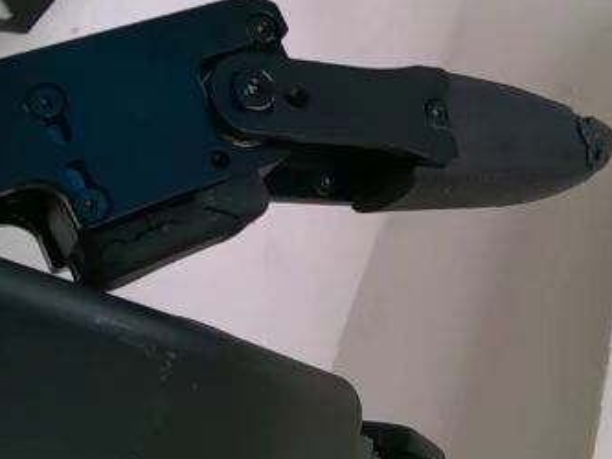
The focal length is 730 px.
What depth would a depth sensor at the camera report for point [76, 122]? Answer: 3.1 in
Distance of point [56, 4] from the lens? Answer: 12.1 in
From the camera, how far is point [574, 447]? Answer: 36.8 in
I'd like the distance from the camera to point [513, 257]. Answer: 42.8 in
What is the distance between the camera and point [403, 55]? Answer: 30.1 in
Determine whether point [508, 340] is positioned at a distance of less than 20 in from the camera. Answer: nope
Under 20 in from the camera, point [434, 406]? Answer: nope
